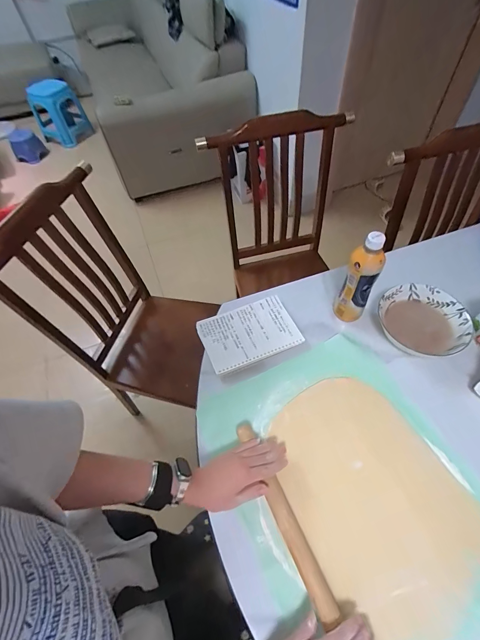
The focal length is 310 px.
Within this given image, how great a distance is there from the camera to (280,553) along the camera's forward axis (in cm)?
44.1

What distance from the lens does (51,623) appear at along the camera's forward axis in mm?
212

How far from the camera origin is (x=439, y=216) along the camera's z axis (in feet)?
3.087

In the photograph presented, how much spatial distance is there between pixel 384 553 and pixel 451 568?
9.0 cm

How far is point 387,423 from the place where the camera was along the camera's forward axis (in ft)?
1.724

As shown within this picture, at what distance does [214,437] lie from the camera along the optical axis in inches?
21.65

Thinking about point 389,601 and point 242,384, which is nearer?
point 389,601

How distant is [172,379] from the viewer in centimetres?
109.9

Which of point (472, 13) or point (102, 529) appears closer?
point (102, 529)

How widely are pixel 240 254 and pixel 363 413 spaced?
85.6 cm

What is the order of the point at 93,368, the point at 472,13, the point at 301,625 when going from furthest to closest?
the point at 472,13
the point at 93,368
the point at 301,625

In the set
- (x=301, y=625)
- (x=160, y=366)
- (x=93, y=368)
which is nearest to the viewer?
(x=301, y=625)

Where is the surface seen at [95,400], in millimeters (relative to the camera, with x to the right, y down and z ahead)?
(-646, 368, 1371)

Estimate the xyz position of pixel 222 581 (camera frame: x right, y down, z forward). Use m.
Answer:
(-0.051, 0.806, 0.899)

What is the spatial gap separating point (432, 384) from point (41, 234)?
93.2 centimetres

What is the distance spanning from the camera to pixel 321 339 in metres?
0.653

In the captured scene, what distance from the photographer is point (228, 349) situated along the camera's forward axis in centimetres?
64.5

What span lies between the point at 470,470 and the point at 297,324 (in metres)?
0.412

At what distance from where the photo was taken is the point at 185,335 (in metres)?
1.137

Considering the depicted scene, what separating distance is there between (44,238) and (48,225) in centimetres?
4.7

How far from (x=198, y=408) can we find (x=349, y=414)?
283mm

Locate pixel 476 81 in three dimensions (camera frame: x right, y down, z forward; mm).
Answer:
(1294, -1290, 1693)

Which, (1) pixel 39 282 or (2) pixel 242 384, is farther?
(1) pixel 39 282
